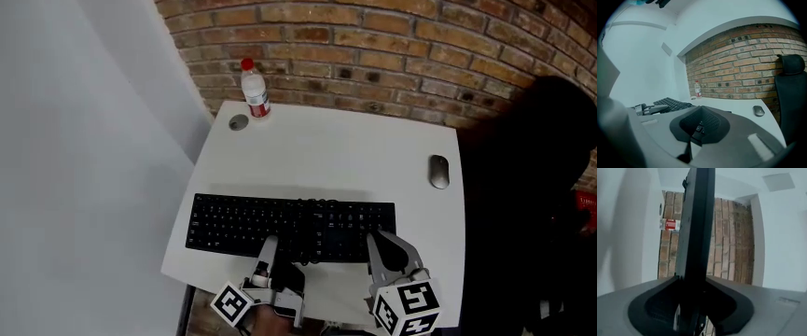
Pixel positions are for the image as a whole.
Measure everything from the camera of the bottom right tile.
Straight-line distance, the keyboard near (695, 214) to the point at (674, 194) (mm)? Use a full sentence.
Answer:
The keyboard near (695, 214) and the point at (674, 194) sit about 594 mm from each other.
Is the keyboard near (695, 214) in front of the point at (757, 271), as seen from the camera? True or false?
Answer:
True.
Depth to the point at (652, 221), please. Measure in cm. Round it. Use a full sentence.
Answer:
The range from the camera to the point at (652, 221) is 31 cm.
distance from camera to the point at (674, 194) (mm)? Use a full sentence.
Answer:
The estimated depth of the point at (674, 194) from the camera is 511 mm.
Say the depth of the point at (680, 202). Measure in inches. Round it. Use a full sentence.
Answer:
The point at (680, 202) appears at a camera distance of 21 in.
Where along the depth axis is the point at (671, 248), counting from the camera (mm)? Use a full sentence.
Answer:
From the viewpoint of this photo, the point at (671, 248) is 527 mm away.
